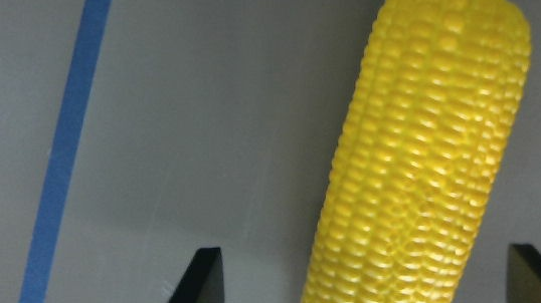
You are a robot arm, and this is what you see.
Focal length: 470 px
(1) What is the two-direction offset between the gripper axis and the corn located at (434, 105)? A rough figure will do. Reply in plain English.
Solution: Roughly 0.02 meters to the right and 0.06 meters up.
